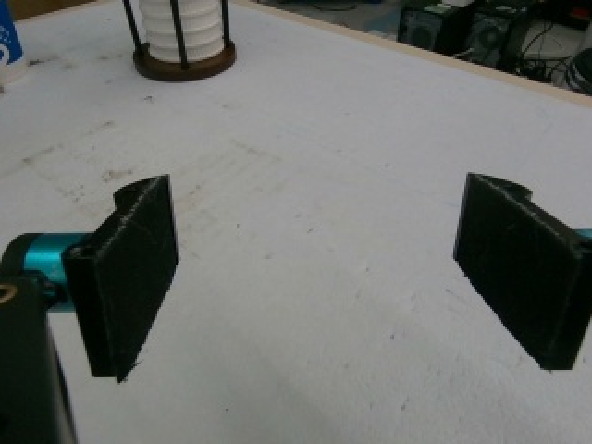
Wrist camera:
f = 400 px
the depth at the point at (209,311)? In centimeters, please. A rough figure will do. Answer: 20 cm.
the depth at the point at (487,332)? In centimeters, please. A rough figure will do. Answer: 20 cm.
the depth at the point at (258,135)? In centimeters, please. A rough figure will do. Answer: 32 cm.
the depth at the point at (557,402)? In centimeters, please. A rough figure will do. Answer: 17 cm.
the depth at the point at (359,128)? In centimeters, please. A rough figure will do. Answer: 33 cm.
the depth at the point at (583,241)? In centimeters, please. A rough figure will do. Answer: 7 cm.
